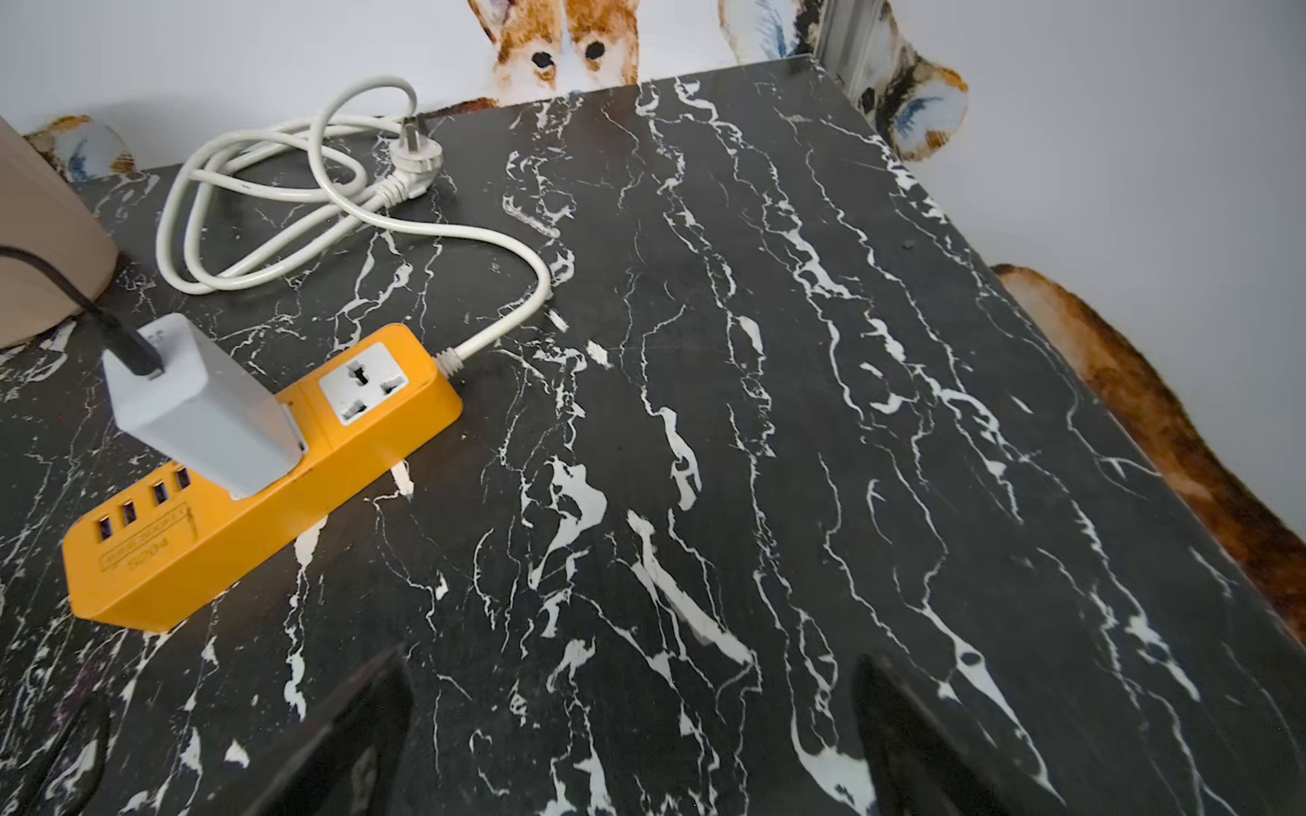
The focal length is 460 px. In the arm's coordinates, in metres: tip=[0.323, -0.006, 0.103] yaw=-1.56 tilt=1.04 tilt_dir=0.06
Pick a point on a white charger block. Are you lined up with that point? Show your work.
White charger block: at (201, 412)
Going straight down, the gripper lands at: (654, 700)
Gap right in the picture ≈ -0.155 m
Gap up in the picture ≈ 0.077 m
Picture right, in the arm's axes = (cos(yaw), sin(yaw)) = (cos(-1.56), sin(-1.56)) = (0.011, -1.000)
Picture up, in the arm's axes = (-sin(yaw), cos(yaw)) = (1.000, 0.011)
Move = gap right · picture right + gap up · picture up = -0.155 · (0.011, -1.000) + 0.077 · (1.000, 0.011) = (0.075, 0.156) m
Target = tip + move = (0.323, -0.006) + (0.075, 0.156) = (0.398, 0.150) m
Length of the move = √(0.075² + 0.156²) = 0.173 m
Lined up (within 0.02 m)? 0.173 ≥ 0.02, so no
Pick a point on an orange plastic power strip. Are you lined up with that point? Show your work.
Orange plastic power strip: at (170, 542)
Going straight down, the gripper lands at: (654, 700)
Gap right in the picture ≈ -0.194 m
Gap up in the picture ≈ 0.049 m
Picture right, in the arm's axes = (cos(yaw), sin(yaw)) = (cos(-1.56), sin(-1.56)) = (0.011, -1.000)
Picture up, in the arm's axes = (-sin(yaw), cos(yaw)) = (1.000, 0.011)
Move = gap right · picture right + gap up · picture up = -0.194 · (0.011, -1.000) + 0.049 · (1.000, 0.011) = (0.047, 0.195) m
Target = tip + move = (0.323, -0.006) + (0.047, 0.195) = (0.370, 0.189) m
Length of the move = √(0.047² + 0.195²) = 0.201 m
Lined up (within 0.02 m)? 0.201 ≥ 0.02, so no
